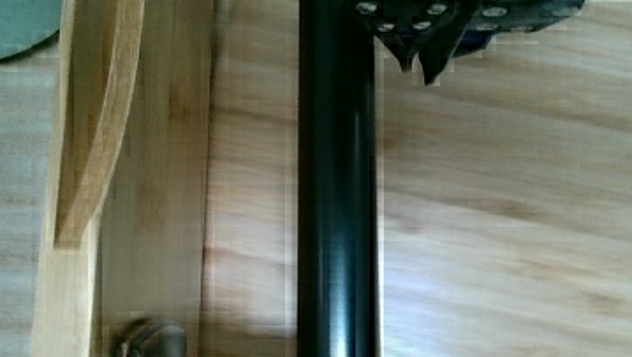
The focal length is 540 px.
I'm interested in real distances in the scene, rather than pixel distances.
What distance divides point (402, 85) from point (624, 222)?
0.101m

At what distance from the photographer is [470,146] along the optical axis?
0.699 ft

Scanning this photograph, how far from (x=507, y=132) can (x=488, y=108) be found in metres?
0.012

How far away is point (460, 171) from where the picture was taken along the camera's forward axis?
0.212 metres

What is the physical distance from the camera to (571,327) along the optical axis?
0.205 metres

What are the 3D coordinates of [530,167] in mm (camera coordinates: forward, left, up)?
(213, -84, 4)

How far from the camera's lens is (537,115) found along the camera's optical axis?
8.54 inches

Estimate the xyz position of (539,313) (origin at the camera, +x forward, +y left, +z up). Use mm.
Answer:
(206, -84, -51)

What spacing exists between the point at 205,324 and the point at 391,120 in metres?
0.106

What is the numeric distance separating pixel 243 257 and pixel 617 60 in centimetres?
17.0

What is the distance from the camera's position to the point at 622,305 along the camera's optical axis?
0.207m

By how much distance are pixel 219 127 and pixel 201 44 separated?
0.034 metres

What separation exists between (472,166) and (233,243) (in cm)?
9.7

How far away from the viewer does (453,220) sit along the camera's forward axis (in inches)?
8.32

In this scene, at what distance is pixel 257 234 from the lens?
0.208 m

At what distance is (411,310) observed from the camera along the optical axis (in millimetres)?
207

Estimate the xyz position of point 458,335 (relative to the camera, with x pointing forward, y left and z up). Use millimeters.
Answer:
(205, -53, -59)

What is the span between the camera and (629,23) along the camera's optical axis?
225 mm
